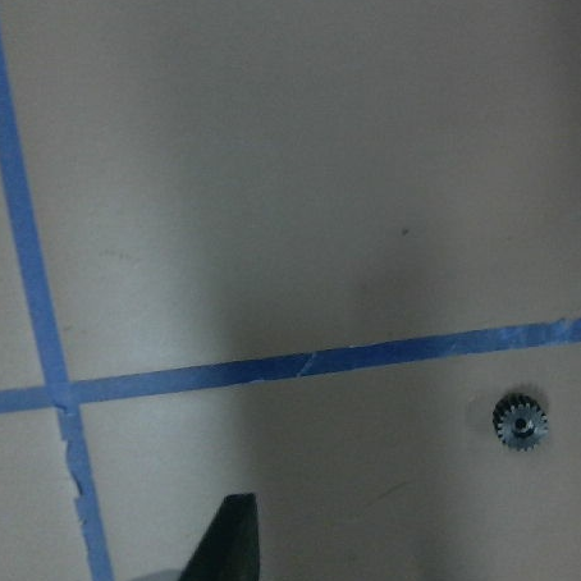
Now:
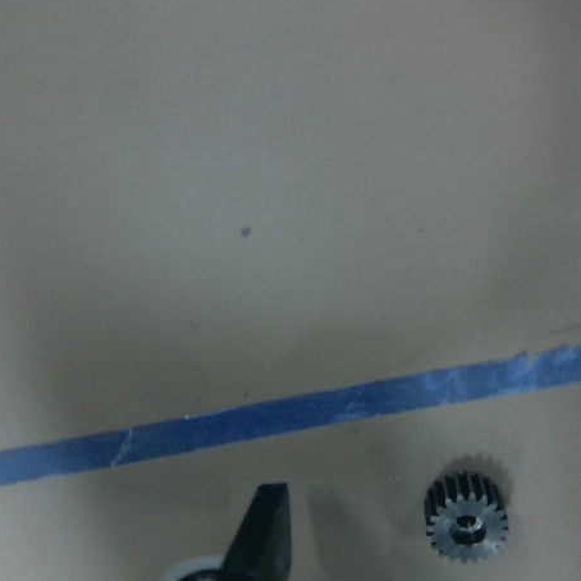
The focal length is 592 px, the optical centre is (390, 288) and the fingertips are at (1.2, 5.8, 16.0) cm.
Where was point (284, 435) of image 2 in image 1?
[410, 363]
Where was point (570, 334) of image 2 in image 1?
out of view
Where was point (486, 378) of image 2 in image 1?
[539, 333]
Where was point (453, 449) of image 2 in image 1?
[514, 379]
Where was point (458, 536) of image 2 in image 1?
[516, 432]
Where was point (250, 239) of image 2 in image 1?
[407, 237]
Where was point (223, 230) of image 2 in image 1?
[389, 230]
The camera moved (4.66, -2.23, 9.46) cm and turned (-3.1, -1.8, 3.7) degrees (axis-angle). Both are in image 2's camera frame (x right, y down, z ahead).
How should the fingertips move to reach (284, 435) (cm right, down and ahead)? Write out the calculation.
Same point in image 1: (410, 363)
Lens distortion: small
Without the rotation = (410, 363) rotated by (3.1, 1.8, -3.7) degrees = (432, 329)
Shift in x = 432 - 284 = 148 px
Pixels from centre = 432 - 390 = 42 px
Depth = (focal length * move right - pixels from centre * move ahead) / shift = (592 * 4.66 - 42 * 9.46) / 148 = (2758.72 - 397.32) / 148 = 2361.4 / 148 = 16.0 cm
Right of the camera = (x - centre x) * depth / focal length = (284 - 390) * 16.0 / 592 = -2.9 cm
Down from the camera = (y - centre y) * depth / focal length = (435 - 288) * 16.0 / 592 = 4.0 cm
From the fingertips = (right, down, depth) - fingertips = (-2.9, 4.0, 16.0) - (1.2, 5.8, 16.0) = (-4.1, -1.8, 0.0) cm
If I closed now, would that point be between the fingertips? no
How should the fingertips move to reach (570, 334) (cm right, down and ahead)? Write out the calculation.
Same point in image 1: out of view, so can't triangulate
Estimated depth ≈ 15.3 cm
Right of the camera = (x - centre x) * depth / focal length = (570 - 390) * 15.3 / 592 = 4.7 cm
Down from the camera = (y - centre y) * depth / focal length = (334 - 288) * 15.3 / 592 = 1.2 cm
From the fingertips = (right, down, depth) - fingertips = (4.7, 1.2, 15.3) - (1.2, 5.8, 16.0) = (3.5, -4.6, -0.7) cm
If I closed now, would that point be between the fingertips? no
